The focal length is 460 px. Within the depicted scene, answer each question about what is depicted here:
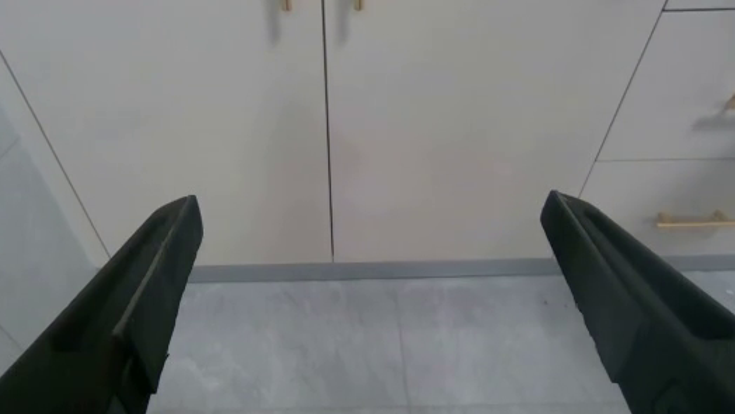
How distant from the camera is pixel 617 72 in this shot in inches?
25.40

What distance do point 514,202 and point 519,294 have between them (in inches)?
10.30

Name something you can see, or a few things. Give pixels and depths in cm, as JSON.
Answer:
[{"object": "grey floor tiles", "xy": [356, 351], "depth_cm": 85.9}]

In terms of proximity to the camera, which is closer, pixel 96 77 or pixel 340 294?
pixel 96 77

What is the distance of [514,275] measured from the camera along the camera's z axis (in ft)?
3.252

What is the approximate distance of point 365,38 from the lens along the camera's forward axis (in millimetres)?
588

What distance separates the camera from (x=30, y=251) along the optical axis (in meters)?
0.657

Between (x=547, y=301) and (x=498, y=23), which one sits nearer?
(x=498, y=23)

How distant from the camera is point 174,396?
0.777 meters

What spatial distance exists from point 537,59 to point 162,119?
52.6 centimetres

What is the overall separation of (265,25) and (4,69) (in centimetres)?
35.4

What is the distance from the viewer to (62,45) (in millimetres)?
563

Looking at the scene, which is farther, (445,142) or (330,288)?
(330,288)

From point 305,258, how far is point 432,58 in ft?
1.429

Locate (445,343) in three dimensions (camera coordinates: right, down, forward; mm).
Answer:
(149, 263, 877)

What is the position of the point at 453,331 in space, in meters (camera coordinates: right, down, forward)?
(0.169, 0.246, 0.895)

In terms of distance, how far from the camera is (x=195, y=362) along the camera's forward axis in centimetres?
82.6

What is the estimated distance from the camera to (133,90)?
61.0cm
